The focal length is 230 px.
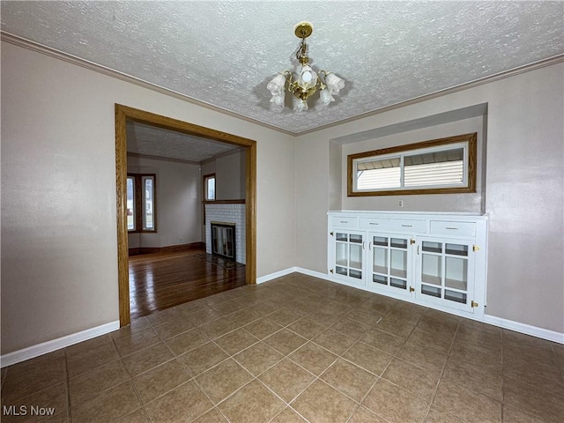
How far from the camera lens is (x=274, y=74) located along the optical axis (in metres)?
2.36

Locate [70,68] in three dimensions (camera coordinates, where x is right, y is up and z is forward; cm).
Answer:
(-194, 131, 208)

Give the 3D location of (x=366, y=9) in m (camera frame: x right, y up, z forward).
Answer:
(0.58, 1.38, 1.56)

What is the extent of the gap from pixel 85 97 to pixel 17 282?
172 cm

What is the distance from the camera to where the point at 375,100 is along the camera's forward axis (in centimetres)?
291

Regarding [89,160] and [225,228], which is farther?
[225,228]

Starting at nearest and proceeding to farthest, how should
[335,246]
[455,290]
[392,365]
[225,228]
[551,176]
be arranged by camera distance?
1. [392,365]
2. [551,176]
3. [455,290]
4. [335,246]
5. [225,228]

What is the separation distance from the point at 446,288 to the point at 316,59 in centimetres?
291

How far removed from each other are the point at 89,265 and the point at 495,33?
13.3ft

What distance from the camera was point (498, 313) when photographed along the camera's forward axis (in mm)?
2418

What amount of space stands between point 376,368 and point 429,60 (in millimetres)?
2729

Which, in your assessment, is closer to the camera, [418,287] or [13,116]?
[13,116]

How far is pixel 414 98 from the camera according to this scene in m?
2.83

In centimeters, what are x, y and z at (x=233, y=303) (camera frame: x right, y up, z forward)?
(-64, -121, 298)

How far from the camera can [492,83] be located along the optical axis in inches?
95.0

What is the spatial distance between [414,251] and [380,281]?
2.18 feet

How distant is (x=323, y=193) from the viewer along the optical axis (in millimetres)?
3965

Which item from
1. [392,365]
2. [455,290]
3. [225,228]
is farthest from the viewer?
[225,228]

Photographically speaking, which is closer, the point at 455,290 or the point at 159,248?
the point at 455,290

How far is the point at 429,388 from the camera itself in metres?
1.60

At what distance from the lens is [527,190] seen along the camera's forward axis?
226 centimetres

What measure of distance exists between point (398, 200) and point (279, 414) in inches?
123

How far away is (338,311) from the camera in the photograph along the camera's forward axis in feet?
9.01
